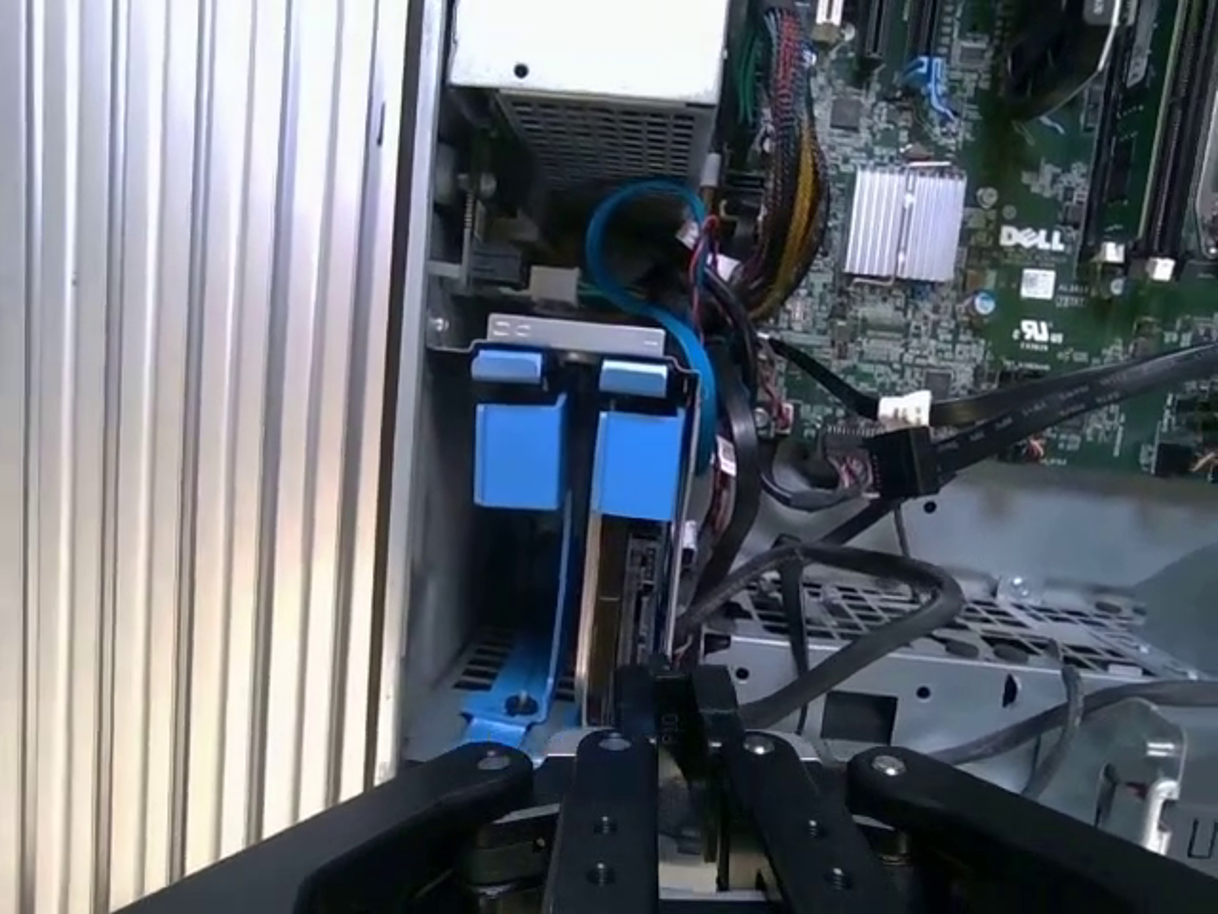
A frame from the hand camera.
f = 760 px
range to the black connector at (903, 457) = 15 cm
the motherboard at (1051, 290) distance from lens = 31 cm
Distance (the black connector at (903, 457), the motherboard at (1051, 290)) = 21 cm
